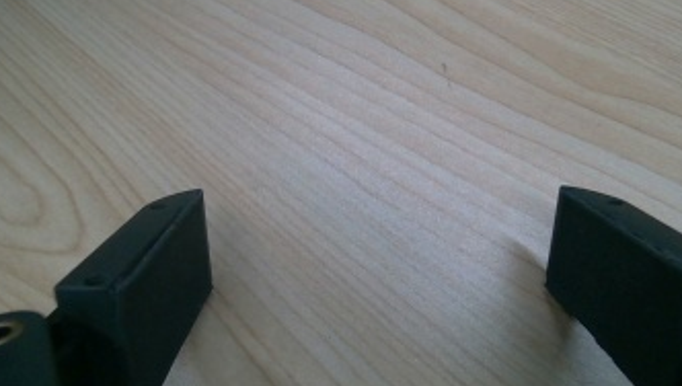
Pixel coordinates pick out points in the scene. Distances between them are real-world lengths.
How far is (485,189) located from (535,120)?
28 millimetres

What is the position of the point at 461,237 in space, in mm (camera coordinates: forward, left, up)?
(108, -29, -11)

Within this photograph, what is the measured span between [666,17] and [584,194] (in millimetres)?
102

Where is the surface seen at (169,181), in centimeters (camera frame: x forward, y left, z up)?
(11.5, 4.4, 0.3)

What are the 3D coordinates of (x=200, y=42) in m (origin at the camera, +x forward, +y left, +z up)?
(0.138, 0.044, 0.047)

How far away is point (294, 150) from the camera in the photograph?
0.391 feet

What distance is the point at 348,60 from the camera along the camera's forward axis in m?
0.134

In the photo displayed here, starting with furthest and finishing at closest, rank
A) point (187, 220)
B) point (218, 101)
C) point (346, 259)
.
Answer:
1. point (218, 101)
2. point (346, 259)
3. point (187, 220)

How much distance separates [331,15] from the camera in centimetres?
14.3

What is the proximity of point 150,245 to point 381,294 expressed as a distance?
0.172 ft

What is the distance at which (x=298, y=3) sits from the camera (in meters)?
0.146

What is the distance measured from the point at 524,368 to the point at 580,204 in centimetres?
3.8

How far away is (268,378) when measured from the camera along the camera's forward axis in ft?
0.306

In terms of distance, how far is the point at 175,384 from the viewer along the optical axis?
0.093m

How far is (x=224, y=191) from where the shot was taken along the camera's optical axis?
0.372ft

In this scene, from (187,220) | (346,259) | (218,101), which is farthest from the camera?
(218,101)

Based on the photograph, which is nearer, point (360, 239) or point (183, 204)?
point (183, 204)

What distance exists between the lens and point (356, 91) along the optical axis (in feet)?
0.421

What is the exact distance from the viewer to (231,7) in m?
0.145

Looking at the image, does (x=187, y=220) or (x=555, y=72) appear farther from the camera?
(x=555, y=72)

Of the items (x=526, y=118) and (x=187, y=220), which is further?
(x=526, y=118)

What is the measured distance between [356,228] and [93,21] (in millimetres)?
110

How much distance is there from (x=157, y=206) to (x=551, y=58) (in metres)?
0.119
